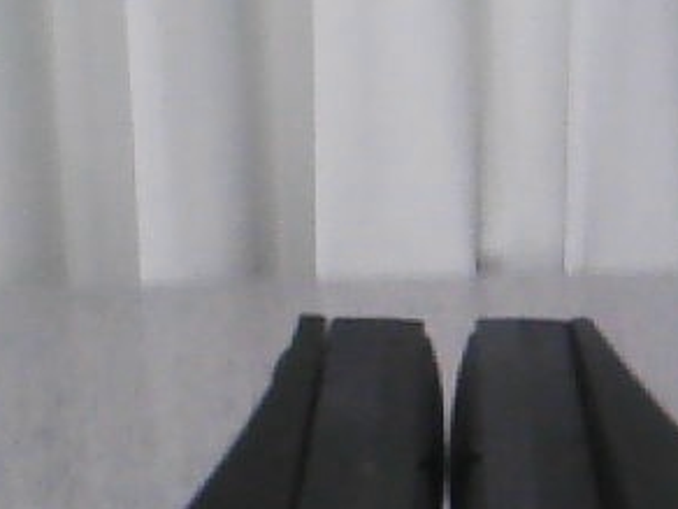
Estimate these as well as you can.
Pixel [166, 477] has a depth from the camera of 47 centimetres.
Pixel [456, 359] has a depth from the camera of 58 centimetres.
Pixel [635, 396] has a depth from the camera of 10 centimetres.
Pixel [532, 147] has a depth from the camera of 73 centimetres.
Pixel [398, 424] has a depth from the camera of 10 centimetres.
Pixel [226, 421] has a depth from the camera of 52 centimetres.
